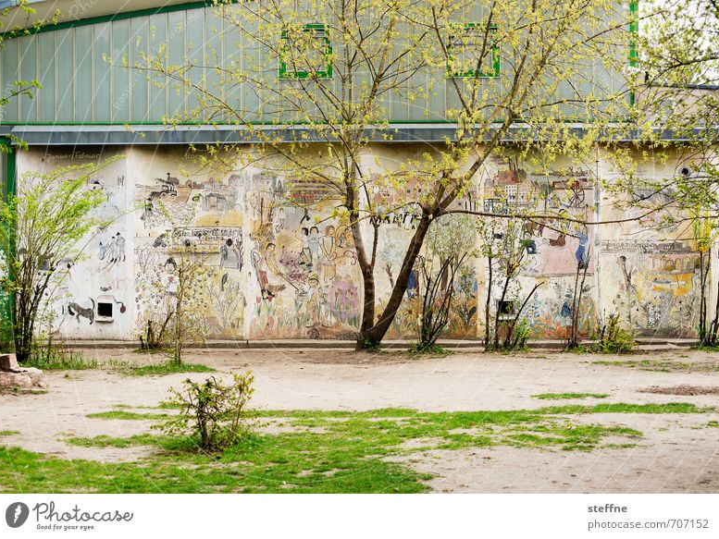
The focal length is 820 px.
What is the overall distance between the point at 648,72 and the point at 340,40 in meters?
11.2

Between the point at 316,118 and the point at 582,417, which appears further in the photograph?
the point at 316,118

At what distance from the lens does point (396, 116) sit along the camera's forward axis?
20.0 m

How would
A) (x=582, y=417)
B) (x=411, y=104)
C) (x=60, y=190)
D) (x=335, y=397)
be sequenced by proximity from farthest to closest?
(x=411, y=104) > (x=60, y=190) > (x=335, y=397) > (x=582, y=417)

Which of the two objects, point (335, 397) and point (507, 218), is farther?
point (507, 218)

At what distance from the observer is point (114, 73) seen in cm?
2075

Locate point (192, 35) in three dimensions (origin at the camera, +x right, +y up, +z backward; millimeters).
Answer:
(-4188, 5854, -20551)

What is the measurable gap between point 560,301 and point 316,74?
8.13m

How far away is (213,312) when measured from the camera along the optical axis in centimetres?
1994

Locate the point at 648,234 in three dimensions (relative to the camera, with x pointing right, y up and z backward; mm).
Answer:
(7071, 861, -20161)

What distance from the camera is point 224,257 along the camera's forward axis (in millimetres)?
19991

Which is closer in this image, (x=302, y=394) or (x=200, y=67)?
(x=302, y=394)

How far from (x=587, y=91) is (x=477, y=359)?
25.0ft

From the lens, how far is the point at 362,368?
16094 millimetres

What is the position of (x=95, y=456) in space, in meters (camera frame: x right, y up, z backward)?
(-2.68, -1.90, -8.36)

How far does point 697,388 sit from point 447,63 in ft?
23.3

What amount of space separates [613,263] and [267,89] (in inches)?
364

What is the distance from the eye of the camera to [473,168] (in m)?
16.3

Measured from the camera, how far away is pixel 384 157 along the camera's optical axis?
20174mm

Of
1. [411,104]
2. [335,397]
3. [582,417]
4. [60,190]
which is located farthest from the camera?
[411,104]

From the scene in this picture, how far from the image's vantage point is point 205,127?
2001 centimetres

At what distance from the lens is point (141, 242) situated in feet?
66.2

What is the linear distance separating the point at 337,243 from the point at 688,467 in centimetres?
1299
